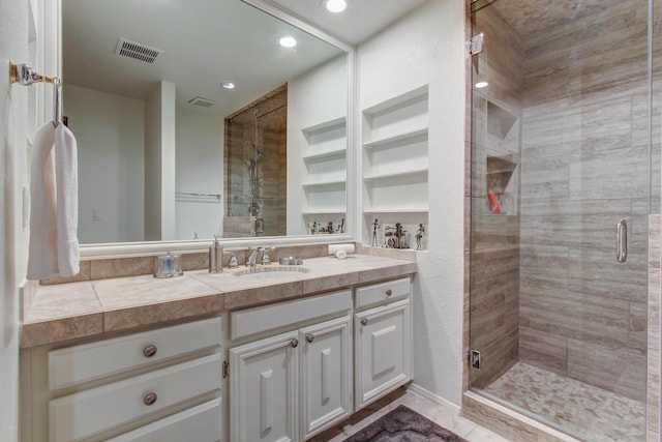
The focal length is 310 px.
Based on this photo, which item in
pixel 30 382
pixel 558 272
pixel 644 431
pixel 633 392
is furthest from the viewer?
pixel 558 272

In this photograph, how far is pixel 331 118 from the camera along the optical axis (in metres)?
2.40

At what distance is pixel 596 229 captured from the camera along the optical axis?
6.79 ft

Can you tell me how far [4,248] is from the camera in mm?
661

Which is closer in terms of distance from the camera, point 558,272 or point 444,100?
point 444,100

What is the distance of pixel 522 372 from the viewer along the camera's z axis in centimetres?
224

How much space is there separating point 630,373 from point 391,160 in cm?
198

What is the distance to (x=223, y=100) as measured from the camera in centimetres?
191

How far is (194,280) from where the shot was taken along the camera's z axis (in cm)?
142

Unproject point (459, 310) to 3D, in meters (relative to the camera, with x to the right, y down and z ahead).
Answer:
(0.76, 0.53, 1.82)

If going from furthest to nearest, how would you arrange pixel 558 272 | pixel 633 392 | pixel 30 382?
pixel 558 272 → pixel 633 392 → pixel 30 382

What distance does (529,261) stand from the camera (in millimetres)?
2389

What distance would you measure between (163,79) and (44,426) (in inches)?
61.9

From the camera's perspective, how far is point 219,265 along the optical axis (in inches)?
64.9

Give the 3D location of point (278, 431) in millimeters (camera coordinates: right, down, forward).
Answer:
(-228, 916, 1344)

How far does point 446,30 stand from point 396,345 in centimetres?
193

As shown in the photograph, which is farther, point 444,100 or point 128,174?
point 444,100

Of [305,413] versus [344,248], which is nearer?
[305,413]

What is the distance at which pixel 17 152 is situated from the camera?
0.81 meters

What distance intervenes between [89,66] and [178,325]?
1.30m

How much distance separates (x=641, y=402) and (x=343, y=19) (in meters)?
2.81

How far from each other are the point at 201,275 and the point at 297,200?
3.14ft

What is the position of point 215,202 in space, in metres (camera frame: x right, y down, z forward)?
(-0.69, -0.11, 1.85)
